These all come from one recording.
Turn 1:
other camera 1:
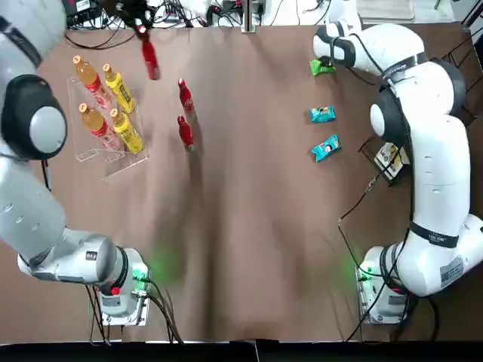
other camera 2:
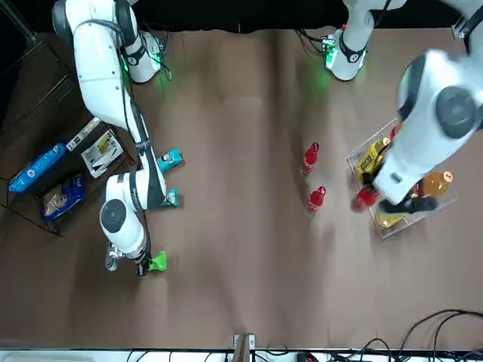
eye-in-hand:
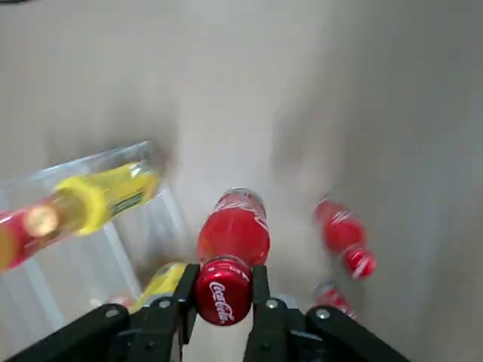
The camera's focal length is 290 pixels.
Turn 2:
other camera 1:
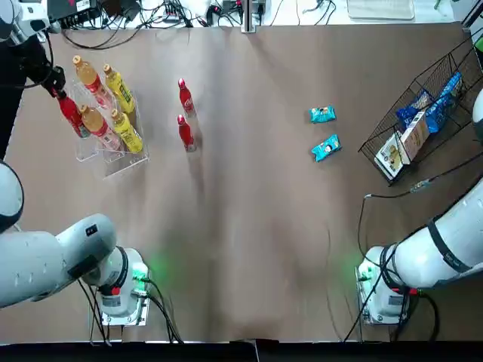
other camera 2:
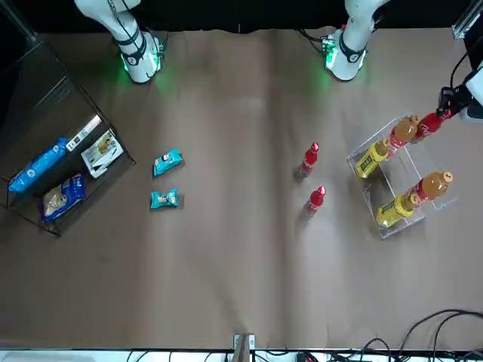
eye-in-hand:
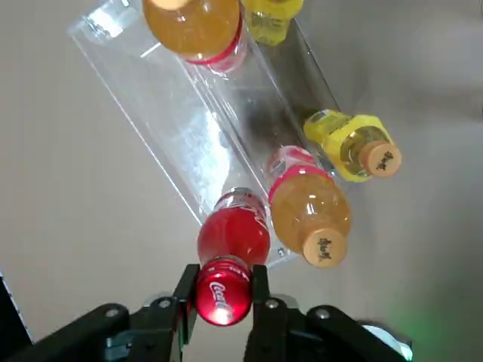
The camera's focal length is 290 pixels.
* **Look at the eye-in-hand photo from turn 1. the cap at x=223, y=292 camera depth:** 12.9 cm
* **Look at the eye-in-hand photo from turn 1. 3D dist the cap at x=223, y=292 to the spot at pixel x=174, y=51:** 43.9 cm
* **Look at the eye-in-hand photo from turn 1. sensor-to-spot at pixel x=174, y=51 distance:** 46.6 cm
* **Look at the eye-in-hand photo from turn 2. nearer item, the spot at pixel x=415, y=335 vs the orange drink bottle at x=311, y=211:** The orange drink bottle at x=311, y=211
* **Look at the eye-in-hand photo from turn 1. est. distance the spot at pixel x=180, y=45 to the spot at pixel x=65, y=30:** 20.2 cm
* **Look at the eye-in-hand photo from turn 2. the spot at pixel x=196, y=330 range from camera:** 58.7 cm
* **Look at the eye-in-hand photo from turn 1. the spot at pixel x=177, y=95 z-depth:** 48.0 cm
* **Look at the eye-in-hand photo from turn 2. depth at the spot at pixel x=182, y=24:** 17.1 cm
